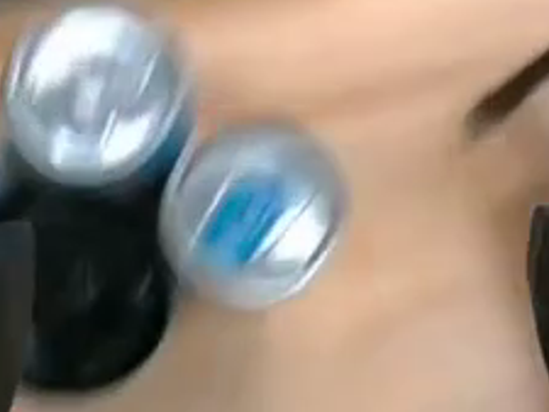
I'm curious how wide the silver beverage can located at (257, 188) is. (Unit: centimetres) It measures about 5.1 centimeters.
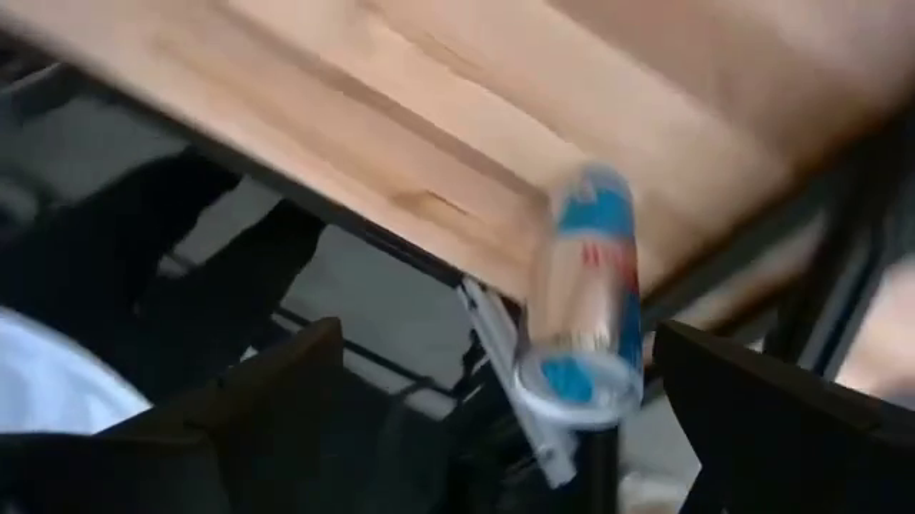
I'm curious how wide the canned beverage located at (579, 344) is. (Unit: centimetres) It measures about 4.8 centimeters.
